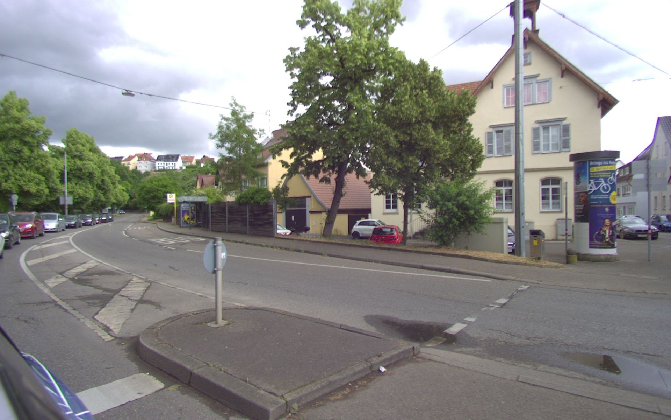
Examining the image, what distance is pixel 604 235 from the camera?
13.2 meters

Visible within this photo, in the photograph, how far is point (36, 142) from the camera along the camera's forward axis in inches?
1664

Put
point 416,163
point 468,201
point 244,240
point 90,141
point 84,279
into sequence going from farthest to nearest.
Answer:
point 90,141 > point 244,240 > point 416,163 > point 468,201 > point 84,279

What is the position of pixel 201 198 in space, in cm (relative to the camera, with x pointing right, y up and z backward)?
(-1141, 89, -3093)

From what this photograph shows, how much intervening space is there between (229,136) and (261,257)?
1194 centimetres

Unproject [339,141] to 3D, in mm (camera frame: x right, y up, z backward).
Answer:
(441, 3033, -16278)

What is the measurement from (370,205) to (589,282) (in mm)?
29811

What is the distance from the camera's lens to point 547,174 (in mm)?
22250

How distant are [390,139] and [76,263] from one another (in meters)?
10.9

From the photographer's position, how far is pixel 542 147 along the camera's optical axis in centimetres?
2238

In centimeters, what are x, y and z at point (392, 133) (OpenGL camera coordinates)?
(215, 254, -1205)

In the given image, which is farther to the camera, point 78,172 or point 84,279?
point 78,172

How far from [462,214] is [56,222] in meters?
31.7

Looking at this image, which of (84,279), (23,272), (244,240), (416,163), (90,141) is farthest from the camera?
(90,141)

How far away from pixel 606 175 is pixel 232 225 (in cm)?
1955

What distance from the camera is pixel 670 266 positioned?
11.2 m

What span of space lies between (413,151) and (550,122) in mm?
13866

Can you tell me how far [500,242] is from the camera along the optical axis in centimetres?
1270

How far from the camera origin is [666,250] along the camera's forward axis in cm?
1577

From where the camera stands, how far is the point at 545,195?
22528 millimetres

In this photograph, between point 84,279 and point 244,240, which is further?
point 244,240

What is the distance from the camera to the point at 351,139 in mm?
15400

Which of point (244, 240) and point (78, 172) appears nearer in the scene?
point (244, 240)
